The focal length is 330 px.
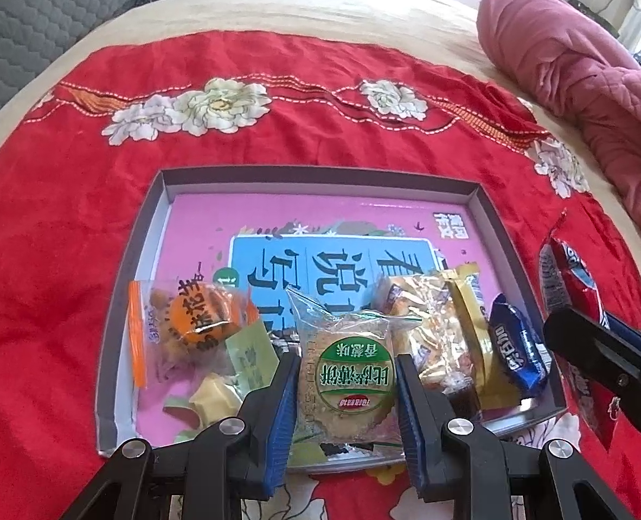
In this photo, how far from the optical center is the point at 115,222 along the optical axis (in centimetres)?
24.8

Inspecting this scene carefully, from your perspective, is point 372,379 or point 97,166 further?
point 97,166

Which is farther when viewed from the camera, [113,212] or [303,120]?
[303,120]

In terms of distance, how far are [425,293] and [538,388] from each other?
0.099 metres

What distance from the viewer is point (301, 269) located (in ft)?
0.815

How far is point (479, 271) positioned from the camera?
24.4 centimetres

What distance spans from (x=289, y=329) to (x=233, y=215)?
0.369 ft

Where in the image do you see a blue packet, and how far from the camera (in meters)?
(517, 348), 0.178 meters

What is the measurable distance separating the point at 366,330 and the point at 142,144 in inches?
12.80

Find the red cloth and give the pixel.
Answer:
[32,242]

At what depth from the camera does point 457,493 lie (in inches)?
2.31

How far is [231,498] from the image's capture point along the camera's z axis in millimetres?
57

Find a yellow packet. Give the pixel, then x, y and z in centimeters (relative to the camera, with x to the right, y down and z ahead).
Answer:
[471,318], at (10.3, 3.9, 21.0)

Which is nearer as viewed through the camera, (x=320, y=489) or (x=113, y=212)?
(x=320, y=489)

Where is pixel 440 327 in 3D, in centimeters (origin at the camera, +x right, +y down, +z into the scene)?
(7.5, 4.3, 19.8)

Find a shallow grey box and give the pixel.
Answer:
(494,222)

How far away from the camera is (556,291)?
103 millimetres

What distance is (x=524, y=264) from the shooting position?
0.887ft

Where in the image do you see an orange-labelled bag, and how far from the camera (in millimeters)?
[189, 323], 173 millimeters

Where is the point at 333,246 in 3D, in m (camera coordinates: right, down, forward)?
(0.010, -0.010, 0.264)

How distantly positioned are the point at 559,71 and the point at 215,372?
0.779 m

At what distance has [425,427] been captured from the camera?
0.075m

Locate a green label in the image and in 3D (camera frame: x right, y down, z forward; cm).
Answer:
[352,377], at (0.9, 3.6, 9.8)
